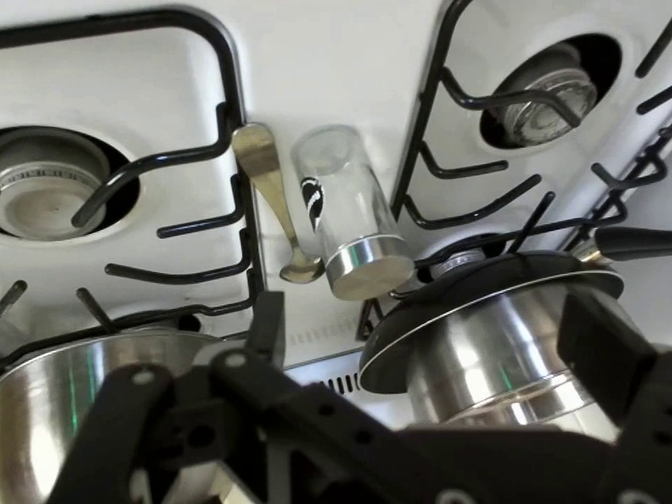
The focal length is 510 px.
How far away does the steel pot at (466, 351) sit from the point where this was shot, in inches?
Looks like 15.1 inches.
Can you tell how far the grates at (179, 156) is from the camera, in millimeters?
Its depth is about 243 millimeters.
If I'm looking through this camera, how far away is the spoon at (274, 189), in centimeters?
I'd say 31.6 centimeters.
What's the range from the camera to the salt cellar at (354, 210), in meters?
It's 0.276 meters away.
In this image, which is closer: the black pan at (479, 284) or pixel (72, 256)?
The nearer one is pixel (72, 256).
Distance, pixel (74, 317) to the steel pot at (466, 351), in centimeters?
approx 31.1 centimeters
